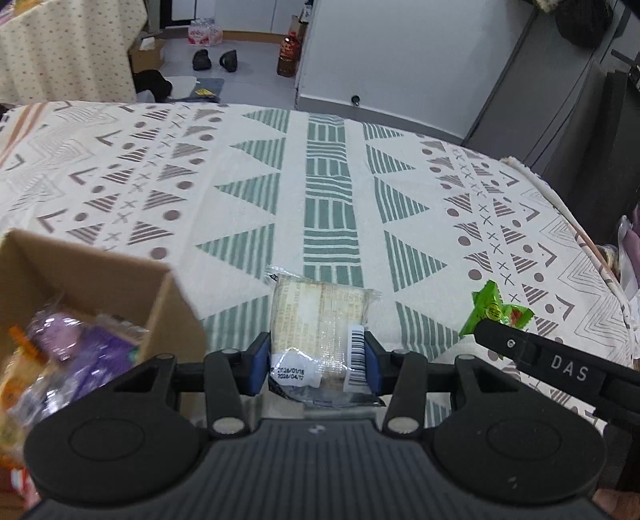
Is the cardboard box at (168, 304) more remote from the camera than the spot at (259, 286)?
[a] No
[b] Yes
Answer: [a] No
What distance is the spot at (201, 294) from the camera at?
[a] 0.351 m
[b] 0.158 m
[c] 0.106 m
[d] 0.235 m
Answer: [d] 0.235 m
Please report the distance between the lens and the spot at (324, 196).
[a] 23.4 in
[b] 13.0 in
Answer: [b] 13.0 in
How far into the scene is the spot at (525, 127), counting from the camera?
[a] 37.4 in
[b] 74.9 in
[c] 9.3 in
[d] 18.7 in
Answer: [a] 37.4 in
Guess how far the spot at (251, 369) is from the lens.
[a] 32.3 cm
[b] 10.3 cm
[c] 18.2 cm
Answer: [b] 10.3 cm
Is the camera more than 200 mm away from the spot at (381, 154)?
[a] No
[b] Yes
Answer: [b] Yes
